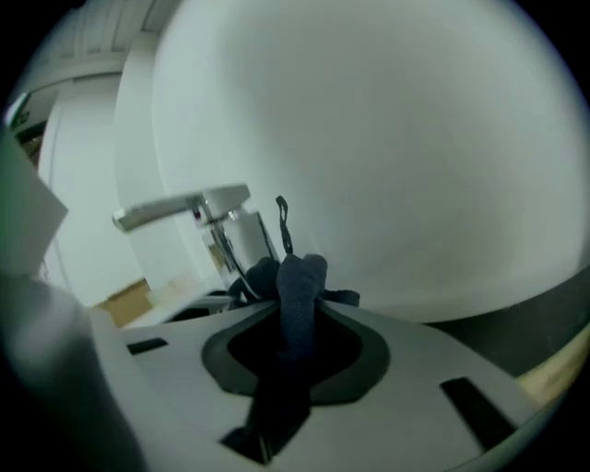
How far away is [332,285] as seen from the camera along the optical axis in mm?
163

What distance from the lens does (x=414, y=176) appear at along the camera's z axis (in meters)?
0.084

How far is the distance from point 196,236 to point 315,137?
1.398 ft

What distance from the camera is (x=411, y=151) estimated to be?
0.078 meters

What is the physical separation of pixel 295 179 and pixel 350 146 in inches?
2.46

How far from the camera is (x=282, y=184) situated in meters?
0.150

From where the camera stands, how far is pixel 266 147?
0.466 feet

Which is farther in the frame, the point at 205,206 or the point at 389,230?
the point at 389,230

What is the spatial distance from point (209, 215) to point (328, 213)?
104 mm

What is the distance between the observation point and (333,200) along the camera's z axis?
0.417 feet

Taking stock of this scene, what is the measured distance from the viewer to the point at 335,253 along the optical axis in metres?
0.147

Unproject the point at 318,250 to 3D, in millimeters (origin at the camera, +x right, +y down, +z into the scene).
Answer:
(25, 19, 156)

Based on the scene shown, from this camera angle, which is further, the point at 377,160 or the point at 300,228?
the point at 300,228

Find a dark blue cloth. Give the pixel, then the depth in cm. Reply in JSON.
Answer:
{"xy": [293, 275], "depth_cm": 10.2}

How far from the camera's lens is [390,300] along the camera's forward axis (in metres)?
0.129

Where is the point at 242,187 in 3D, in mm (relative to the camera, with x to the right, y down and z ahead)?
(-45, -39, 110)

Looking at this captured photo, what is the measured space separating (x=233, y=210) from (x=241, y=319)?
75 millimetres
